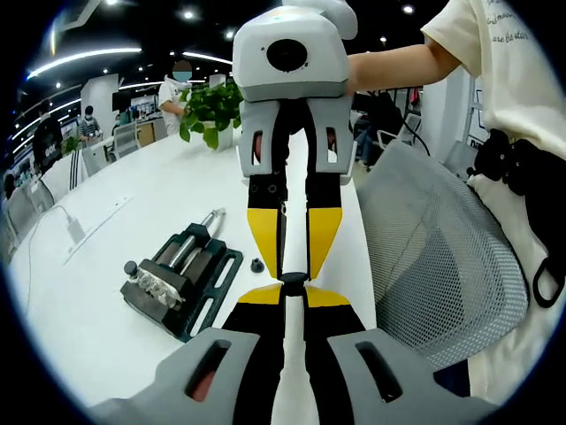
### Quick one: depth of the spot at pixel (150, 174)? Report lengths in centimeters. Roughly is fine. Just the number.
50

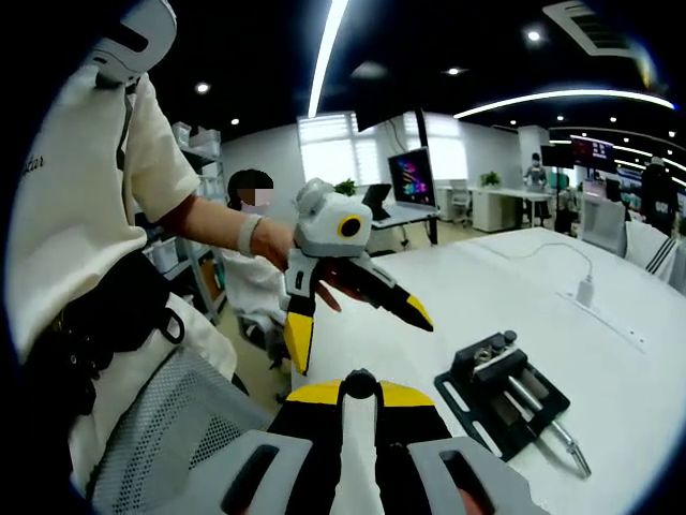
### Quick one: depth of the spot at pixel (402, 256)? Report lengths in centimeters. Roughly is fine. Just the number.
71

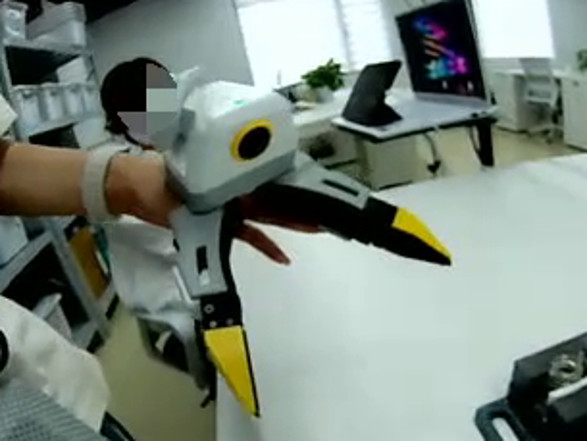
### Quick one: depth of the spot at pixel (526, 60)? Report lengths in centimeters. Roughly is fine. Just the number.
371

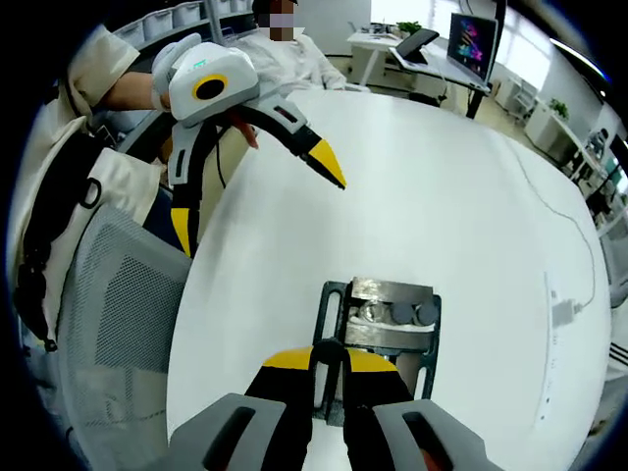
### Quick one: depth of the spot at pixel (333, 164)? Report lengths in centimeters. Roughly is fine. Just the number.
17

